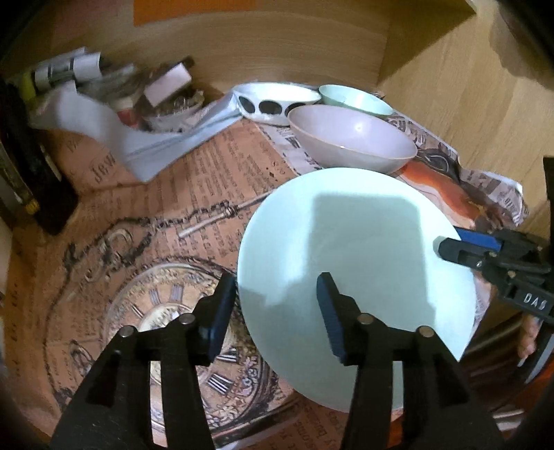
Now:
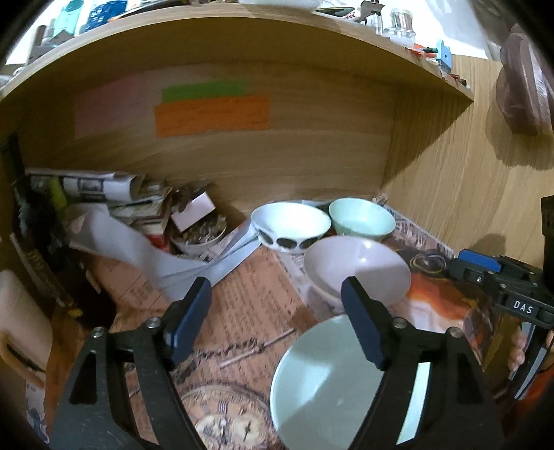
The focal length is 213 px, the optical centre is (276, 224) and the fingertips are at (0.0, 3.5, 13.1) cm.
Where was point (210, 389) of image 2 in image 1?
[163, 268]
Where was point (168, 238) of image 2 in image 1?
[139, 115]
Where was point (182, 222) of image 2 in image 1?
[155, 97]
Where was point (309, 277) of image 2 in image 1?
[296, 143]
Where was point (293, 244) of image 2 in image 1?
[277, 108]
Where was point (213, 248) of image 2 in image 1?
[188, 120]
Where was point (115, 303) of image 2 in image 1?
[77, 191]
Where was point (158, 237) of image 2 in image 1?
[128, 112]
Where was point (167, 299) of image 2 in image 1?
[132, 174]
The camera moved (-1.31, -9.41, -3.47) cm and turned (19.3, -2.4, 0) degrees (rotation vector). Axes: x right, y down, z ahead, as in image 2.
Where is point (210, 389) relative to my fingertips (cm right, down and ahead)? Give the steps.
Same point in image 1: (163, 268)
Lens distortion: too large to triangulate
Depth by eye: about 16.9 cm
Right of the camera: about -7.2 cm
Down from the camera: about 17.8 cm
Offset = (right, down, depth) - fingertips = (-7.2, 17.8, 16.9) - (0.0, 3.5, 13.1) = (-7.2, 14.3, 3.8) cm
Would closing now pinch that exact spot? no
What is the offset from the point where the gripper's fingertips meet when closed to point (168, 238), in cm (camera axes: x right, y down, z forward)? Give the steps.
Same point in image 1: (139, 115)
Lens distortion: too large to triangulate
Depth by eye: about 31.1 cm
Right of the camera: about -17.4 cm
Down from the camera: about 2.3 cm
Offset = (right, down, depth) - fingertips = (-17.4, 2.3, 31.1) - (0.0, 3.5, 13.1) = (-17.4, -1.2, 18.0) cm
Would closing now pinch that exact spot? no
